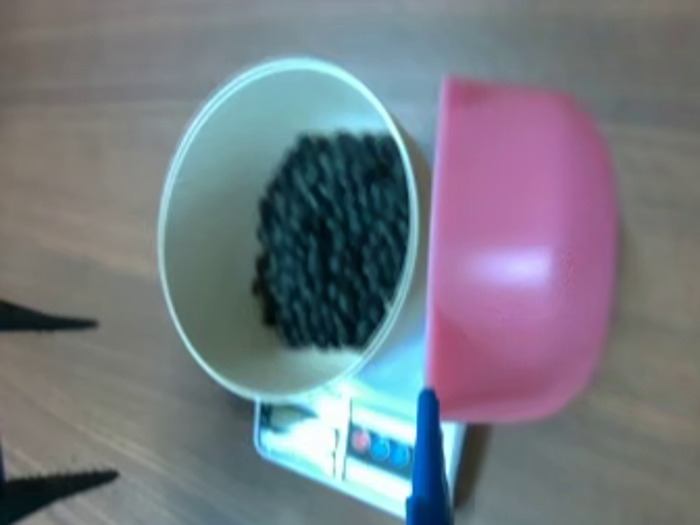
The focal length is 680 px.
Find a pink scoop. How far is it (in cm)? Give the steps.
Location: (521, 253)
Edge pixels: (512, 420), (533, 90)
Size in the image = √((533 - 512)² + (420 - 90)²) = 331 px
Physical size ≈ 7.7 cm
Distance = focal length · physical size / size in the image = 680 · 7.7 / 331 = 15.8 cm
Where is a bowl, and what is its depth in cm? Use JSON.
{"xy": [290, 96], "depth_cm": 35.8}
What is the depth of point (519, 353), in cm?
15.3
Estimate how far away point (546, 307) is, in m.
0.152
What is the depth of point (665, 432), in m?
0.346
